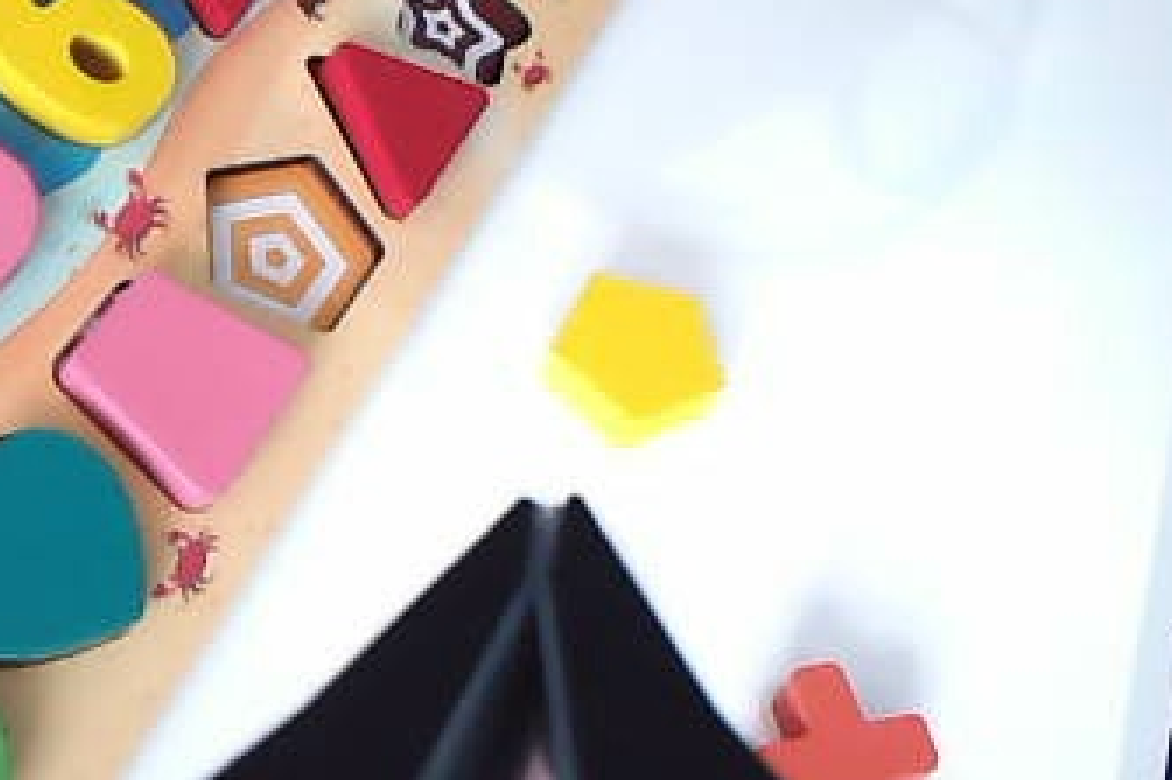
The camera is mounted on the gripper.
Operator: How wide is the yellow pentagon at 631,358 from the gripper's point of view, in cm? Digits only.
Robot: 3.3
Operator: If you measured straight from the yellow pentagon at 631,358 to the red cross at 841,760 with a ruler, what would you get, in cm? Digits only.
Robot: 8.8
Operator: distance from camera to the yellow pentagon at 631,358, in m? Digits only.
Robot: 0.322
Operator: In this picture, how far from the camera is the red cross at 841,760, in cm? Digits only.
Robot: 28.4
